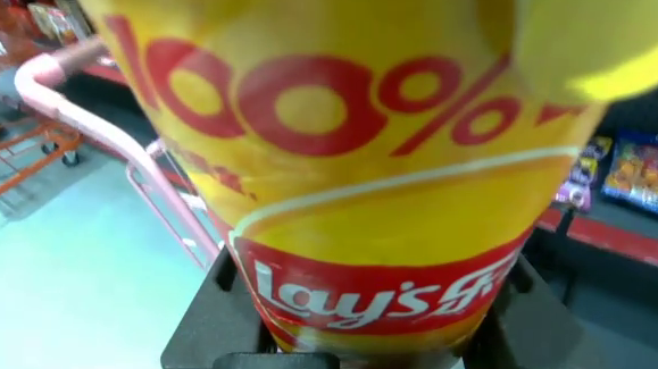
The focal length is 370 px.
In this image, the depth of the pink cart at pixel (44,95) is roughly 0.42m.
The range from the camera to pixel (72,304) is 1.22m.
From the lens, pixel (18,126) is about 2.06m away.
